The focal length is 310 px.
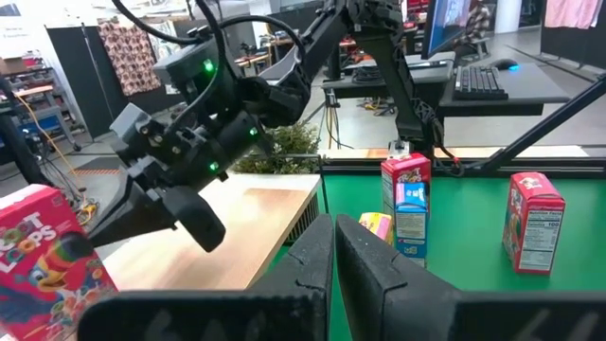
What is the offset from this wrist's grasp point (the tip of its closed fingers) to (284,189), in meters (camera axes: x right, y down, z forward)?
(-0.041, 0.005, 0.336)

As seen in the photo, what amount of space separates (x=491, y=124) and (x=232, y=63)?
3.339 meters

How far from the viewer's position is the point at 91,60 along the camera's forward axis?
472.0 cm

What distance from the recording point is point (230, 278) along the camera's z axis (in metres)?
0.296

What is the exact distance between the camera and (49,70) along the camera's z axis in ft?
14.071

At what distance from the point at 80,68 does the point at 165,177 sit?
220.37 inches

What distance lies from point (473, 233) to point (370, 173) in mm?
294

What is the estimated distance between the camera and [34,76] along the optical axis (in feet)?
13.653

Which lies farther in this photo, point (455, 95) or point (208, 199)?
point (455, 95)

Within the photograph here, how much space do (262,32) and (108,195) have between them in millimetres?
3888

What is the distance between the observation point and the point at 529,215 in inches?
15.26

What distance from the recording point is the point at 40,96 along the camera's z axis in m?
4.098

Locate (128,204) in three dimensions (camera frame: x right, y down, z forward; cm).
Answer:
(-17.0, 2.9, 29.3)

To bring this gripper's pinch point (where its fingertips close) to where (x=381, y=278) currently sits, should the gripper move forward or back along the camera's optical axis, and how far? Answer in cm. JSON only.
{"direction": "back", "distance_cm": 4.7}

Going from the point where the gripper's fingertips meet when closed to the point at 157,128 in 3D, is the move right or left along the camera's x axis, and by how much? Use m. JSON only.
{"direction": "left", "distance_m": 0.143}

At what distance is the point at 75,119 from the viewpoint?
4.671 m

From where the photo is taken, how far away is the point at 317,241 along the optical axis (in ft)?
0.268

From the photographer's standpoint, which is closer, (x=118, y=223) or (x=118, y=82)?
(x=118, y=223)

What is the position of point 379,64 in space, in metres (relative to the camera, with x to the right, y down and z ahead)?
(0.133, -0.197, 0.553)

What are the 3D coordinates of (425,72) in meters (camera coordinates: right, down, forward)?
(0.436, -0.368, 1.111)

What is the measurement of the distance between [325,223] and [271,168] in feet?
1.372

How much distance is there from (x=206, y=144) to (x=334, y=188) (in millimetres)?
451

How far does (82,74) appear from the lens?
4.613m

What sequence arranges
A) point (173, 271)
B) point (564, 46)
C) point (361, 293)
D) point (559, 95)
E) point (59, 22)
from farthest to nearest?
1. point (564, 46)
2. point (59, 22)
3. point (559, 95)
4. point (173, 271)
5. point (361, 293)

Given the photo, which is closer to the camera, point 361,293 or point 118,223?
point 361,293

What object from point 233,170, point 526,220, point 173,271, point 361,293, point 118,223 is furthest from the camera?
point 233,170

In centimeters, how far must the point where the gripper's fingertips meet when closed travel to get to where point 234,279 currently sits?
21.7
